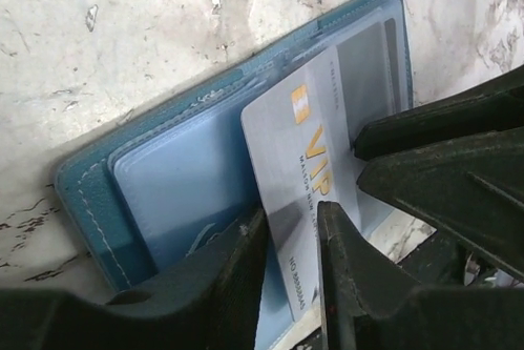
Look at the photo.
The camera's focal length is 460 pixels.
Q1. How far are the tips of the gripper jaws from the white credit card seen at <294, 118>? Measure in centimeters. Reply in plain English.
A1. That's about 3.0 cm.

